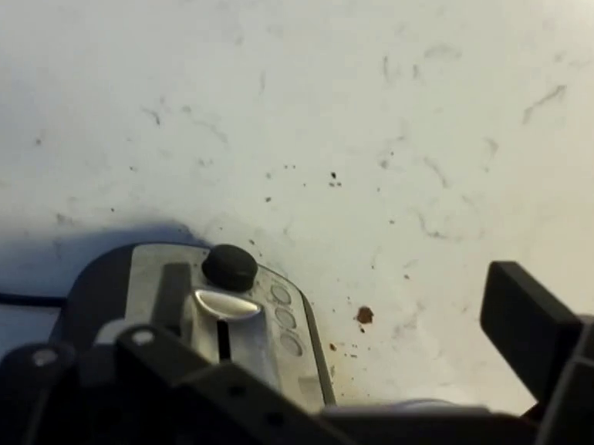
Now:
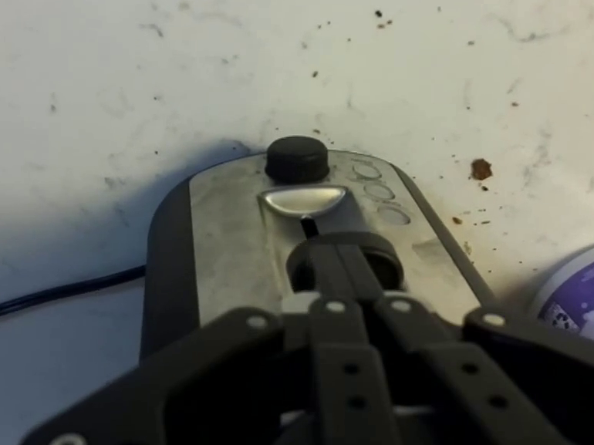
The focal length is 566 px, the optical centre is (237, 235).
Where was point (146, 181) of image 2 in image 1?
[93, 229]
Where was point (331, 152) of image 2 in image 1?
[259, 267]
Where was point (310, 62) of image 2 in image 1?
[268, 189]
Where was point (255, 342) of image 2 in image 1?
on the gripper
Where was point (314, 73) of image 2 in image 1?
[267, 198]
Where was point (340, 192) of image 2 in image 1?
[256, 308]
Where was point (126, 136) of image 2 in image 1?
[93, 187]
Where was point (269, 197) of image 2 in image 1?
[198, 292]
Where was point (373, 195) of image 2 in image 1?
[280, 321]
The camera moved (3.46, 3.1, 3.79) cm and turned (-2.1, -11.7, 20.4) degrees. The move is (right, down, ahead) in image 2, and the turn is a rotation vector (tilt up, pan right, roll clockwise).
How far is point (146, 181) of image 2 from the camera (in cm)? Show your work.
Same point in image 1: (93, 229)
Lens distortion: small
With the camera's turn undone = (93, 229) rotated by (2.1, 11.7, -20.4) degrees = (212, 238)
Parallax in x = 212 - 146 = 66 px
Pixels from centre = 212 - 237 = -25 px
Depth = (focal length * move right - pixels from centre * move ahead) / parallax = (566 * 3.46 - (-25) * 3.79) / 66 = (1958.36 - (-94.75)) / 66 = 2053.11 / 66 = 31.1 cm
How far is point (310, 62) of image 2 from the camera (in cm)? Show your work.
Same point in image 1: (268, 189)
Lens distortion: small
With the camera's turn undone = (268, 189) rotated by (2.1, 11.7, -20.4) degrees = (362, 138)
Parallax in y = 138 - 62 = 76 px
Pixels from centre = 138 - 235 = -97 px
Depth = (focal length * move down - pixels from centre * move ahead) / parallax = (566 * 3.1 - (-97) * 3.79) / 76 = (1754.6 - (-367.63)) / 76 = 2122.23 / 76 = 27.9 cm
